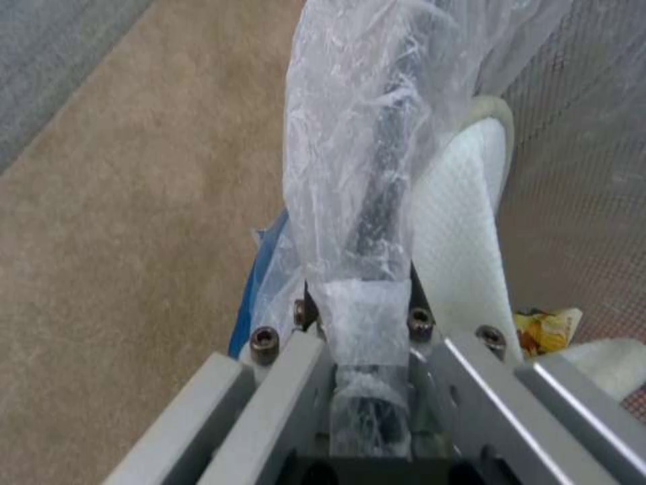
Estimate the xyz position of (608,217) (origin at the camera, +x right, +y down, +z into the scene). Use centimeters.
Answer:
(17.4, -1.1, 20.1)

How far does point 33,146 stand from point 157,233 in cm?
20.5

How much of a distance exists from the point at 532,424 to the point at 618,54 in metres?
0.173

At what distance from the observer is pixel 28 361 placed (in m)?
0.361

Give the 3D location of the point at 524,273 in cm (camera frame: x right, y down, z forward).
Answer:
(15.1, 1.8, 24.8)

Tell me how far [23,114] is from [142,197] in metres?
0.209

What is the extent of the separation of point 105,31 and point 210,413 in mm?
697

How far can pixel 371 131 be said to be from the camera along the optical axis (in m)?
0.101

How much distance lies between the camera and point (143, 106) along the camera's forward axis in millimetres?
524

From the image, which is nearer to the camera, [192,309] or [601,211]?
[601,211]

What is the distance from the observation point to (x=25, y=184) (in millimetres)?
437

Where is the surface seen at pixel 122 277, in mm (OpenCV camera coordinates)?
(-254, 34, 417)

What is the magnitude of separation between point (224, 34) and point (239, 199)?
0.297m

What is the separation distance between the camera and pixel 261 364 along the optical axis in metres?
0.095

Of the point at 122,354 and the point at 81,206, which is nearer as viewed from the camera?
the point at 122,354

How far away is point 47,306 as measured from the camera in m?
0.386

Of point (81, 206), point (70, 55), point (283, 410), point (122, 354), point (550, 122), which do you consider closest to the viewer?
point (283, 410)

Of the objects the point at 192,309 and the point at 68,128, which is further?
the point at 68,128

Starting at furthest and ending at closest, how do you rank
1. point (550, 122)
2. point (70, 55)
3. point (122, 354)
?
point (70, 55), point (122, 354), point (550, 122)

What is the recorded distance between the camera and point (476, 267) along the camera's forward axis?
151 mm

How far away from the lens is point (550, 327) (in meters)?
0.232

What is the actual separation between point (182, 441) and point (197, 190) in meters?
0.455

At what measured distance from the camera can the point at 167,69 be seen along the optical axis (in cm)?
56.5
